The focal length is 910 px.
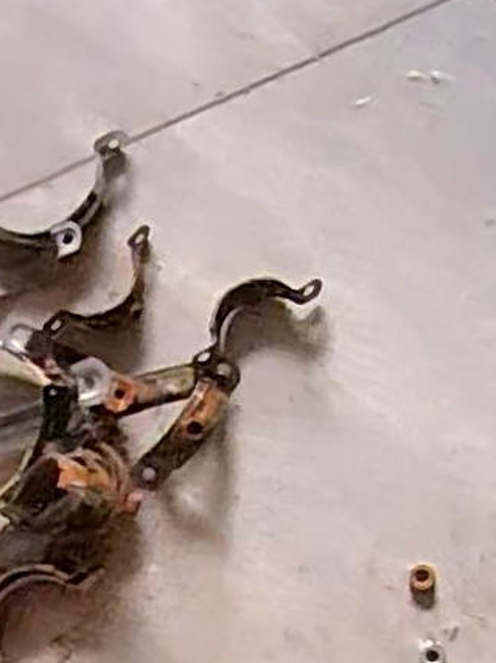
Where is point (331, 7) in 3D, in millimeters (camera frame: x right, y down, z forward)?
(53, -201, 565)

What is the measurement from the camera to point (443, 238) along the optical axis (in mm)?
528

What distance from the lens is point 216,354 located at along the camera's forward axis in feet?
1.630

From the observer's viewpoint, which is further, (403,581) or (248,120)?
(248,120)

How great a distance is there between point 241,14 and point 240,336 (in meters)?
0.200

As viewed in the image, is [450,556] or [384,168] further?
[384,168]

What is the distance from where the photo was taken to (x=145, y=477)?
0.493m

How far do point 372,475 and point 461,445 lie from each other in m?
0.052

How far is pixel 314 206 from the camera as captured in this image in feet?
1.737

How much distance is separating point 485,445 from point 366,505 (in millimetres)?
74

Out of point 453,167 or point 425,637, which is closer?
point 425,637

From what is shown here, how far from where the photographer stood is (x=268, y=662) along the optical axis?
466 mm

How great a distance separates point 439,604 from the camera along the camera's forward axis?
46.6 cm

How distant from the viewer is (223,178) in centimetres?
53.8

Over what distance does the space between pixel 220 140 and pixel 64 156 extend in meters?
0.091

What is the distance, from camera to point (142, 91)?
1.761 feet

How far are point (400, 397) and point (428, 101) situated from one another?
0.604ft

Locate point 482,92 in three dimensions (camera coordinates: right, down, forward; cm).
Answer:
(14.4, -14.5, 54.9)

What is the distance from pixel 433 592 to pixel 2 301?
28.6 centimetres

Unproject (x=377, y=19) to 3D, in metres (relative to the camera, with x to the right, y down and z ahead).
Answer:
(0.081, -0.195, 0.568)

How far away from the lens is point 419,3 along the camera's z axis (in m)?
0.569
